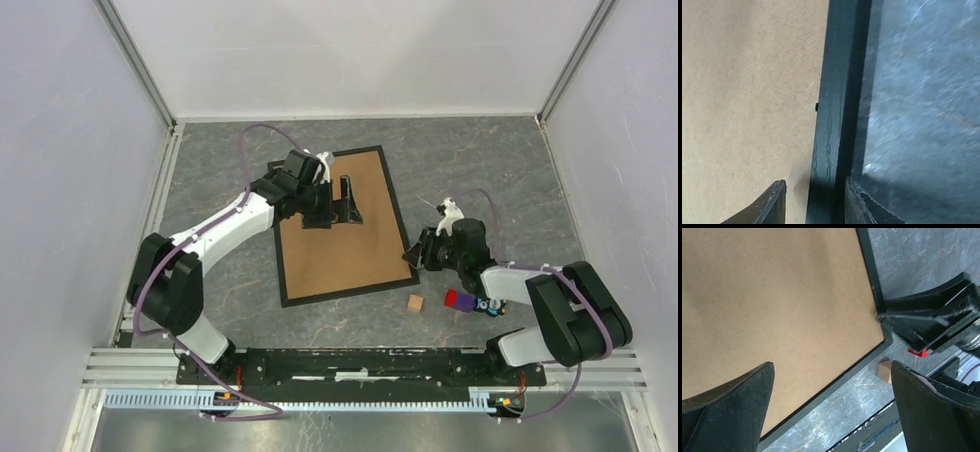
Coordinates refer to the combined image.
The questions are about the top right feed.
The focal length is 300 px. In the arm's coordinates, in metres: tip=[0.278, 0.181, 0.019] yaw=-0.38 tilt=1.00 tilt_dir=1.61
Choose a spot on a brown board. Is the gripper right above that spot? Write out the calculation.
Brown board: pixel (698, 88)
Going straight down, the gripper lands at: (819, 185)
Error right in the image: about -0.096 m
Error up in the image: about 0.059 m
Image right, in the arm's axes = (cos(yaw), sin(yaw)) = (cos(-0.38), sin(-0.38)) = (0.929, -0.371)
Image up, in the arm's axes = (-sin(yaw), cos(yaw)) = (0.371, 0.929)
Move = error right * image right + error up * image up = -0.096 * (0.929, -0.371) + 0.059 * (0.371, 0.929) = (-0.067, 0.090) m
Goal = tip + move = (0.278, 0.181) + (-0.067, 0.090) = (0.211, 0.271) m
Length of the move = sqrt((-0.067)^2 + 0.090^2) = 0.112 m
Lined up (within 0.02 m)? 0.112 >= 0.02, so no
